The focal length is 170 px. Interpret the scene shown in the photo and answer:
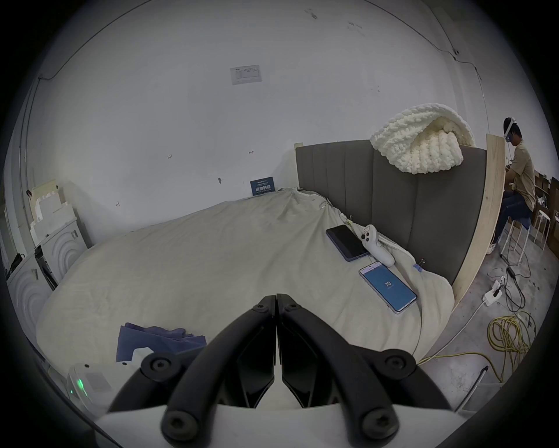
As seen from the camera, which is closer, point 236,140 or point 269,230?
point 269,230

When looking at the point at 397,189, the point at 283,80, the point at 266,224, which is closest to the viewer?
the point at 397,189

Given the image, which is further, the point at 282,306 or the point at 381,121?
the point at 381,121

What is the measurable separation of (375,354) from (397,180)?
0.426 metres

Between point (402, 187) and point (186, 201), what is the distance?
1307 millimetres

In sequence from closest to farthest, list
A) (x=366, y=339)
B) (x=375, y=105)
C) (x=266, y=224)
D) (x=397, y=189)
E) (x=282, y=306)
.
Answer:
(x=282, y=306) < (x=366, y=339) < (x=397, y=189) < (x=266, y=224) < (x=375, y=105)

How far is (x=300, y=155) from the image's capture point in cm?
103.0

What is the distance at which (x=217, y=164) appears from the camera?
1.108 meters

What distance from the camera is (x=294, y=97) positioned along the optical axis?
1.034m

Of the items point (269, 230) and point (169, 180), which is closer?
point (269, 230)

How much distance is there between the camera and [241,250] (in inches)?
21.53

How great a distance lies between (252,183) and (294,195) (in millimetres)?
416

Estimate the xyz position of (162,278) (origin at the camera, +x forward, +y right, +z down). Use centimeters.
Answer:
(45.4, -40.3, 18.5)

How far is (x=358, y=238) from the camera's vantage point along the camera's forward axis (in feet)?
1.589

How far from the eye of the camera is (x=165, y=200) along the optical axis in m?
1.091

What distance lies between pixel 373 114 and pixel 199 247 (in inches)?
71.00

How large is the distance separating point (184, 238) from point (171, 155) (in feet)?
2.371

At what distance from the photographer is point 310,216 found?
26.84 inches

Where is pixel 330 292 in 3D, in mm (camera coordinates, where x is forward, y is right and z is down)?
(342, 115, 154)

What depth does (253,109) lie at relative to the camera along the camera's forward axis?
39.90 inches

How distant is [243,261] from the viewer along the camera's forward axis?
0.495m

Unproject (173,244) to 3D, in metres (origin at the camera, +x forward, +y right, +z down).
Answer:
(0.666, -0.496, 0.095)

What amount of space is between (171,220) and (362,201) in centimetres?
119.4
